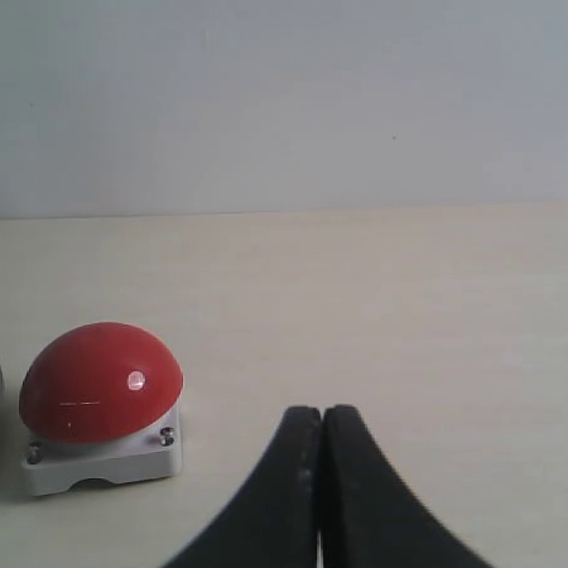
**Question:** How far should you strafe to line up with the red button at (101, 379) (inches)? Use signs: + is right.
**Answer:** -4.6

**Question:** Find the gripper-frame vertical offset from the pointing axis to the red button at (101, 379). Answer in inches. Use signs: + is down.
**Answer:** 3.9

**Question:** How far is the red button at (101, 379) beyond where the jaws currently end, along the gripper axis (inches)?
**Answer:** 8.0

